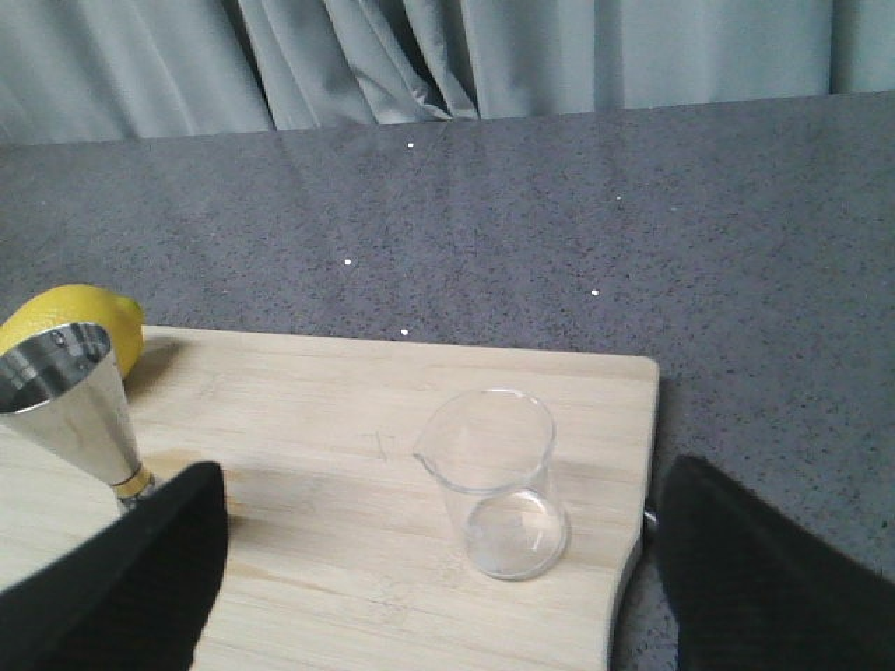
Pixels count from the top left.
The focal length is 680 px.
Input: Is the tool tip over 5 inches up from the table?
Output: yes
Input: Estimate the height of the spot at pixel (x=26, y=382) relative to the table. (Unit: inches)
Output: Its height is 4.9 inches.
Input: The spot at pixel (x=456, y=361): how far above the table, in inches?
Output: It's 0.7 inches up.
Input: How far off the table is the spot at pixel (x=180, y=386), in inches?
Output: It's 0.8 inches up.
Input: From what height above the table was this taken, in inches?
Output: The camera is at 10.6 inches.
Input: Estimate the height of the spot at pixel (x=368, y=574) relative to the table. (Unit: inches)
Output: It's 0.7 inches up.
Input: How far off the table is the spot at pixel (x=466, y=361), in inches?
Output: Its height is 0.7 inches.
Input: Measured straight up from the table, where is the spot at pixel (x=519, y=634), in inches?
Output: Its height is 0.7 inches.
